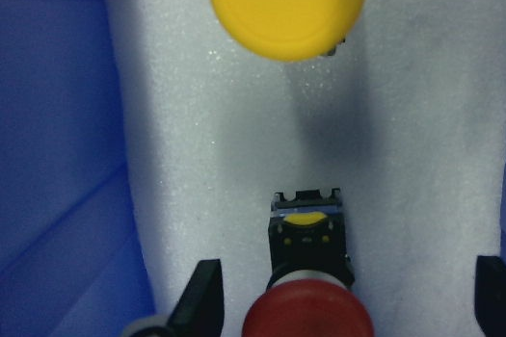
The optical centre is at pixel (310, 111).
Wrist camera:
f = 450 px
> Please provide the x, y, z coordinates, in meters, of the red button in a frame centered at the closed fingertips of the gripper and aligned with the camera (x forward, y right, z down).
[-0.036, -0.015, -0.002]
